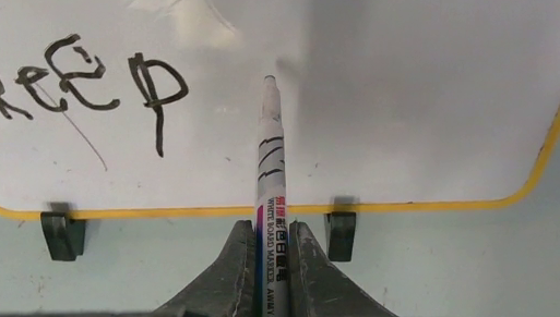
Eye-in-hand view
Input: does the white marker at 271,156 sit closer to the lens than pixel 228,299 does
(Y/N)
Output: N
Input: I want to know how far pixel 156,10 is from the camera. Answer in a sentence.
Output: From where the picture was taken, pixel 156,10 is about 7.2 inches away.
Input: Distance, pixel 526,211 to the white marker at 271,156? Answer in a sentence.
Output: The actual distance between pixel 526,211 and the white marker at 271,156 is close to 7.9 inches.
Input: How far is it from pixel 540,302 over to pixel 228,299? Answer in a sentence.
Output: The distance from pixel 540,302 to pixel 228,299 is 9.7 inches.
